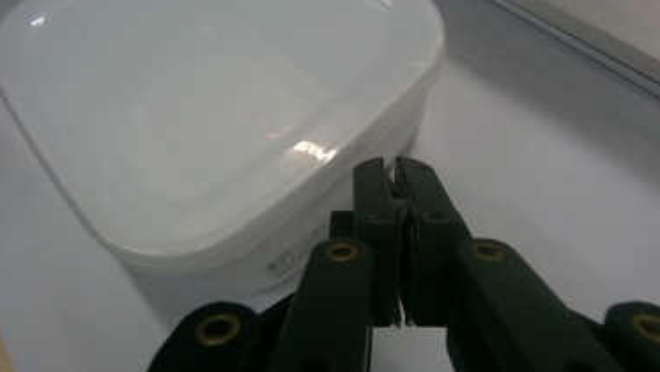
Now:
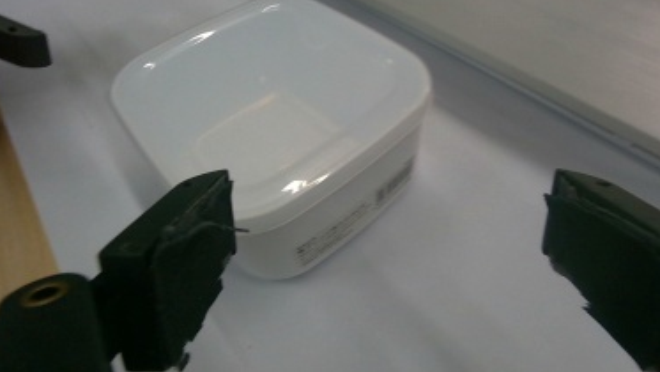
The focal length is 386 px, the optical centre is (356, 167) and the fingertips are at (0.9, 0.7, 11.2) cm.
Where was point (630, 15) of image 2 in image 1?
out of view
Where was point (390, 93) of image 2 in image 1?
[391, 46]
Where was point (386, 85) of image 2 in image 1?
[386, 35]
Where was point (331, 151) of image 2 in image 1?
[321, 126]
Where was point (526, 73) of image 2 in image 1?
[556, 7]
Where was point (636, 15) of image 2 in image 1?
out of view
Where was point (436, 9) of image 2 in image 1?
out of view
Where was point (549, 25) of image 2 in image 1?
out of view
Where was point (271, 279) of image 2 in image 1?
[243, 292]
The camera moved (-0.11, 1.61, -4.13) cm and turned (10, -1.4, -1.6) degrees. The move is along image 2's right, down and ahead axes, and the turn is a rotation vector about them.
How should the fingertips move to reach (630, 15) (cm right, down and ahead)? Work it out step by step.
In image 1: out of view, so can't triangulate
Depth by eye ≈ 25.9 cm
Right of the camera ≈ 18.6 cm
Down from the camera ≈ -10.4 cm
Offset = (right, down, depth) − fingertips = (18.6, -10.4, 25.9) − (0.9, 0.7, 11.2) = (17.7, -11.1, 14.7) cm
Between the fingers? no
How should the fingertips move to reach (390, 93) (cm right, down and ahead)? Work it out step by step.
In image 1: (391, 46)
Lens distortion: small
Corrected for the turn = (391, 46) rotated by (-10, 1.4, 1.6) degrees = (401, 118)
Shift in y = 118 − 93 = 25 px
Pixels from centre = 118 − 167 = -49 px
Depth = (focal length × move down − pixels from centre × move ahead) ÷ shift = (386 × 1.61 − (-49) × (-4.13)) ÷ 25 = (621.46 − 202.37) ÷ 25 = 419.09 ÷ 25 = 16.8 cm
Right of the camera = (x − centre x) × depth ÷ focal length = (390 − 356) × 16.8 ÷ 386 = 1.5 cm
Down from the camera = (y − centre y) × depth ÷ focal length = (93 − 167) × 16.8 ÷ 386 = -3.2 cm
Offset = (right, down, depth) − fingertips = (1.5, -3.2, 16.8) − (0.9, 0.7, 11.2) = (0.6, -3.9, 5.6) cm
Between the fingers? no
